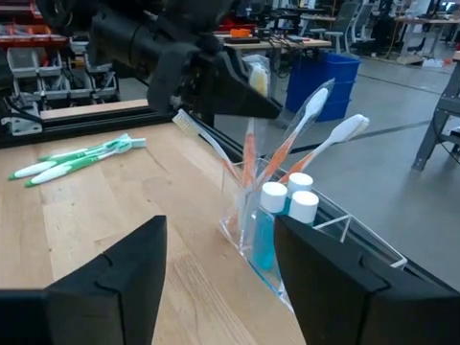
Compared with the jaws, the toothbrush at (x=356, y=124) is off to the right.
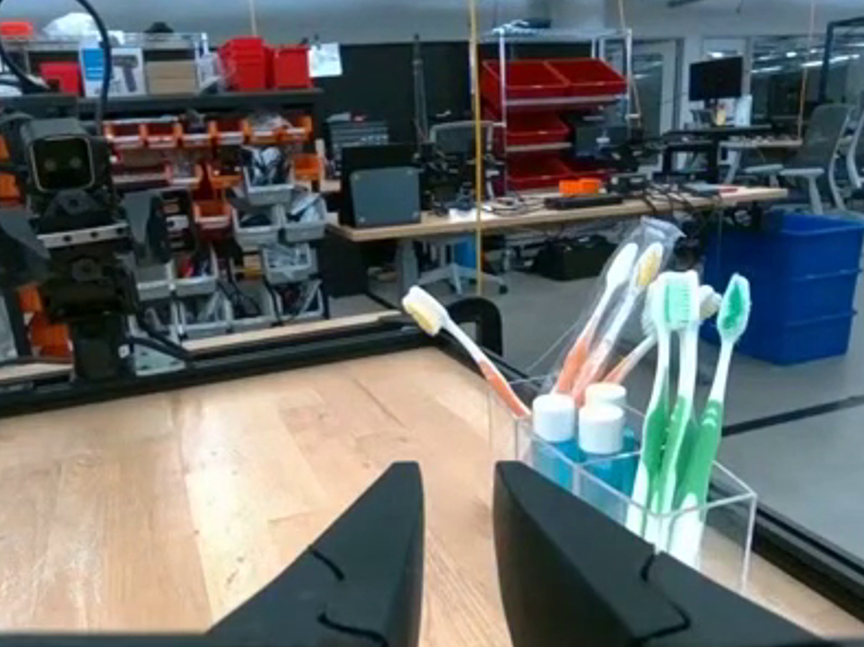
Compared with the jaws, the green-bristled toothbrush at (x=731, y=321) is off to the right.
